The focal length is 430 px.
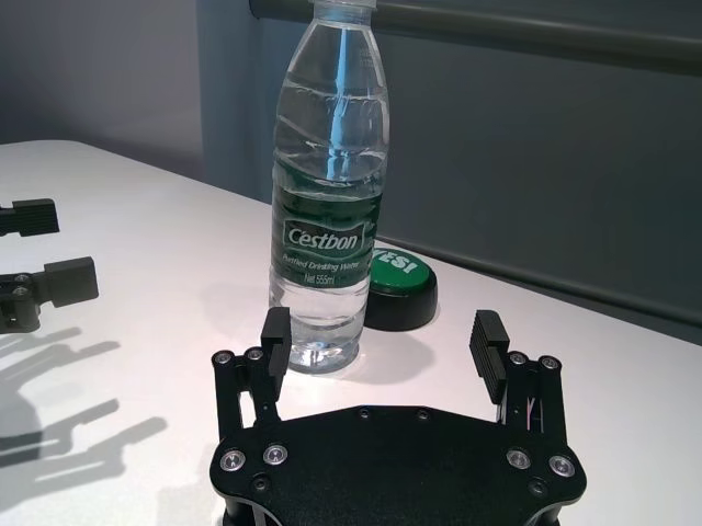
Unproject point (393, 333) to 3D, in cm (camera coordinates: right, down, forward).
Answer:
(2.9, 4.8, 31.5)

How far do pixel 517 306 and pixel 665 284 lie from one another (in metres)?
0.45

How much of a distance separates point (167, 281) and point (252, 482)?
279 mm

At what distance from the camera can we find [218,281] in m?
0.35

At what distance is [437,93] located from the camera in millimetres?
698

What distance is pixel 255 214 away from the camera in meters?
0.48

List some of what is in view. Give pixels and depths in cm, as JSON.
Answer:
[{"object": "button", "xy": [399, 286], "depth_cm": 30.9}, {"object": "bottle", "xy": [329, 187], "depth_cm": 20.7}]

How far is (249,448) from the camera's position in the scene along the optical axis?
103 millimetres

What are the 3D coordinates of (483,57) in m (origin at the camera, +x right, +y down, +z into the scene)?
(0.195, -0.318, 0.649)

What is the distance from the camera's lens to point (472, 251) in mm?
772

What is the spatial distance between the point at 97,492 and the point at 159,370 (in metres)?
0.08

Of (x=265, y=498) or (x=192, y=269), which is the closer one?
(x=265, y=498)

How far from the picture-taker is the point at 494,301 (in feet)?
1.22

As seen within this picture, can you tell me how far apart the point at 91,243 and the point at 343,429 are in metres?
0.36

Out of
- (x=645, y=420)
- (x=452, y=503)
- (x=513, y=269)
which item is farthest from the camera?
(x=513, y=269)

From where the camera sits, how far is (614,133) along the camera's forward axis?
0.61 metres

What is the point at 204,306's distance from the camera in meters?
0.32

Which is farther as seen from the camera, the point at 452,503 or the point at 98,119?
the point at 98,119
